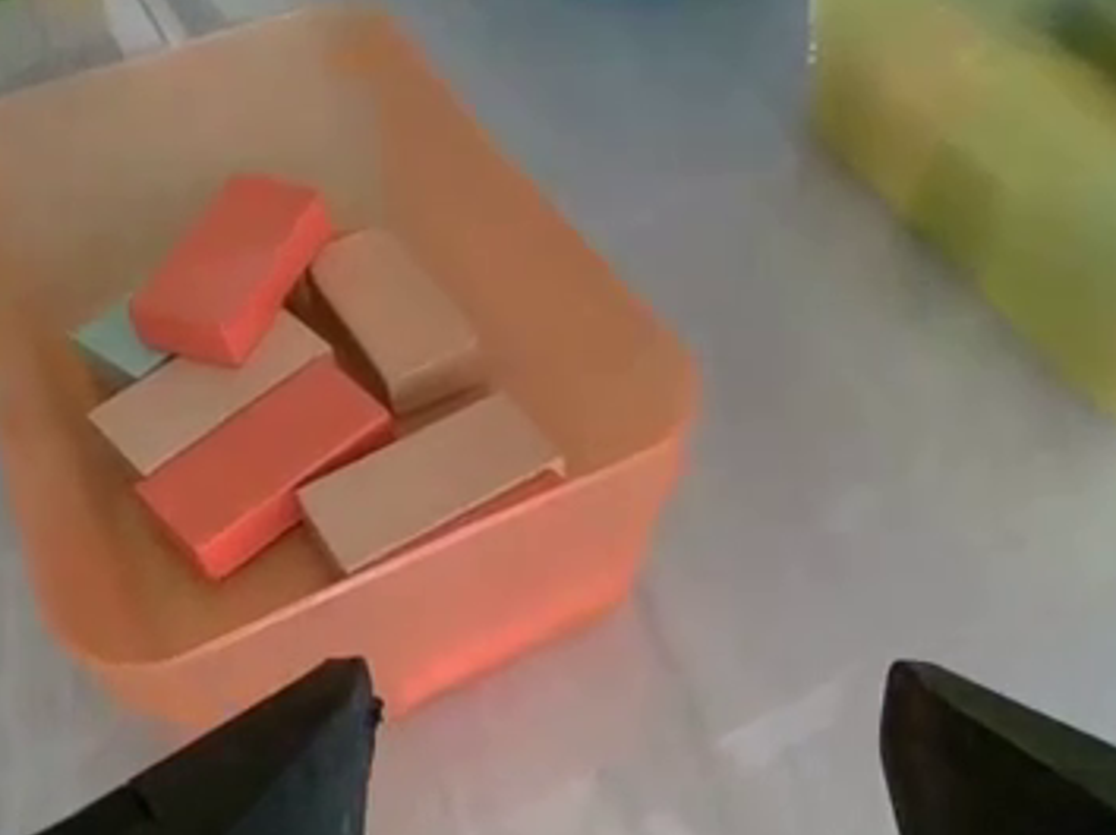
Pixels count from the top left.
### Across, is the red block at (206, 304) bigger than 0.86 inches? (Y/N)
Y

